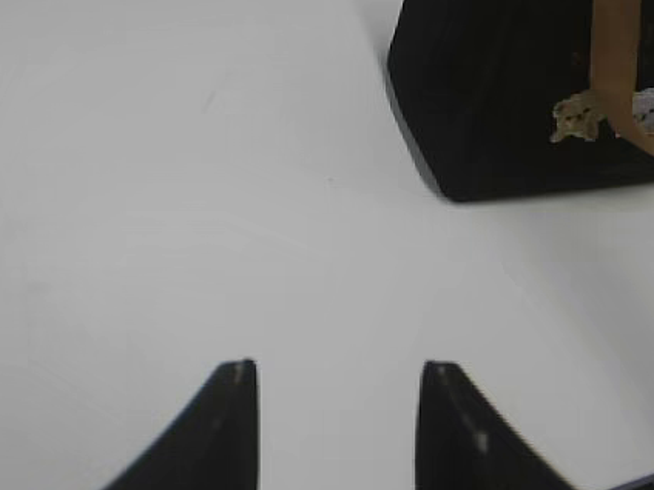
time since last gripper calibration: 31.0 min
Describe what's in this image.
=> A wrist camera view of a plain pale surface with two dark gripper fingers at the bottom and a black item with a tan strap-like piece and a gold design at the top right.
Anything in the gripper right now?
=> No, nothing
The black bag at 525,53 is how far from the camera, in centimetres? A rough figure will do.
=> It's about 33 cm away.
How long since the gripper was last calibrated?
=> It was last calibrated 31.0 min ago.
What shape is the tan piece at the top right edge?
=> A curved strip
